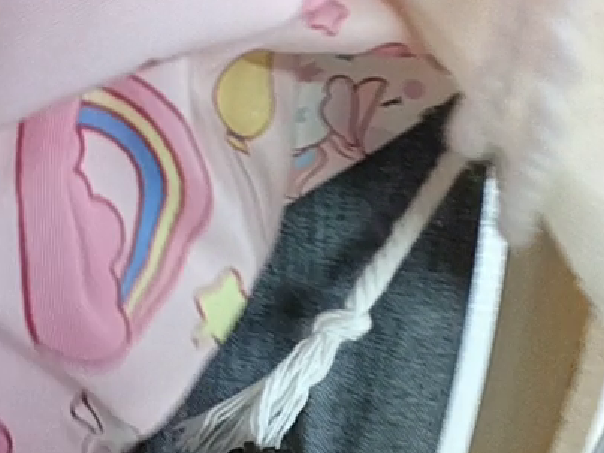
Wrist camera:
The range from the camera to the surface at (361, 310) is 11.4 centimetres.
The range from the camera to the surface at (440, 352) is 11.9 centimetres.
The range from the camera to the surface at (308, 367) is 11.0 centimetres.
